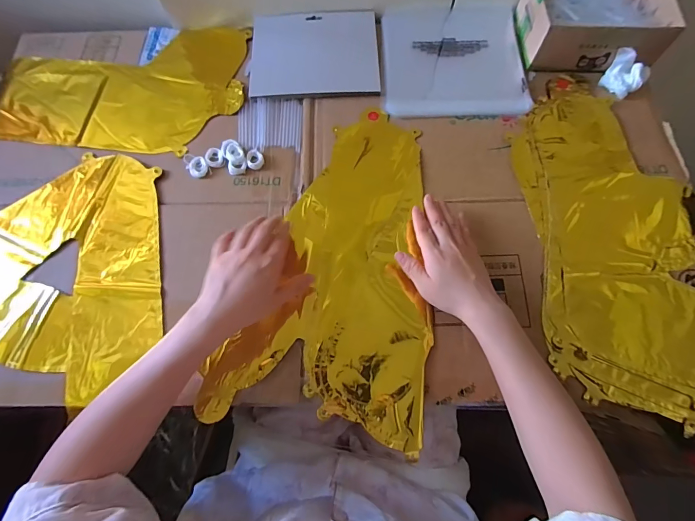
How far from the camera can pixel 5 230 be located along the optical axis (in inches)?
18.95

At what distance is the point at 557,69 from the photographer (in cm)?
54.0

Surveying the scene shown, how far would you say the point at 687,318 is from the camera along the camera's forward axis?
0.427 metres

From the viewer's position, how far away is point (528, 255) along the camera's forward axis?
0.452 metres

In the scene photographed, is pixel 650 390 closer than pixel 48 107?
Yes

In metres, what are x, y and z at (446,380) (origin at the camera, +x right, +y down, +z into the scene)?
(0.114, 0.138, 0.415)

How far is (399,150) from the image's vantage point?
49.7 cm

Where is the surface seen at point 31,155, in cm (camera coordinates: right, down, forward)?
(-46.0, -15.3, 52.4)

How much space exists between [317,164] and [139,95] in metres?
0.291

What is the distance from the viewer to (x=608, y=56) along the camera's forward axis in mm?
521

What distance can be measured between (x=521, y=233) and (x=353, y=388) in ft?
0.939

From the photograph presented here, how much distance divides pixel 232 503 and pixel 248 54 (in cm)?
63.5

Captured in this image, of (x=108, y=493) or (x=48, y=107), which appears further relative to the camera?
(x=48, y=107)

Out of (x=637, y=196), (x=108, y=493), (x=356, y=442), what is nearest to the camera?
(x=108, y=493)

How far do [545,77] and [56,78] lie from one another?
75.1cm

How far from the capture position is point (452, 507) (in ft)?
1.553

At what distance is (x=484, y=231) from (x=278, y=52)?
1.378ft

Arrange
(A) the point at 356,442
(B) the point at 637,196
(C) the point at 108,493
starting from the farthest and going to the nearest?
1. (A) the point at 356,442
2. (B) the point at 637,196
3. (C) the point at 108,493

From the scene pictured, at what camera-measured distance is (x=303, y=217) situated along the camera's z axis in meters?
0.473

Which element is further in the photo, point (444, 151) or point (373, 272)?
point (444, 151)

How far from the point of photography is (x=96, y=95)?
0.551 metres

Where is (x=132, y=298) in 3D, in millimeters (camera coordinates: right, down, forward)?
(-265, 47, 444)

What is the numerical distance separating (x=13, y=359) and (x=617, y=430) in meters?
0.908
